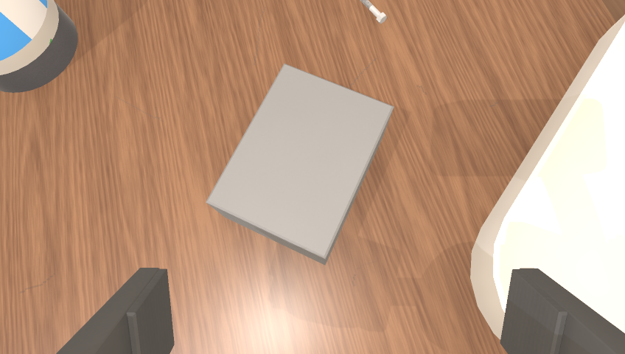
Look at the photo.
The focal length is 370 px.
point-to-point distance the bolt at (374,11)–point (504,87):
7.5 cm
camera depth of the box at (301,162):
14.0 cm
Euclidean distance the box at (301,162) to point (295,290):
5.5 cm
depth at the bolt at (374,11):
19.3 cm
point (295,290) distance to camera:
15.6 cm
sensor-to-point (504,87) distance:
18.1 cm
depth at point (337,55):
19.0 cm
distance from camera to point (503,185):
16.6 cm
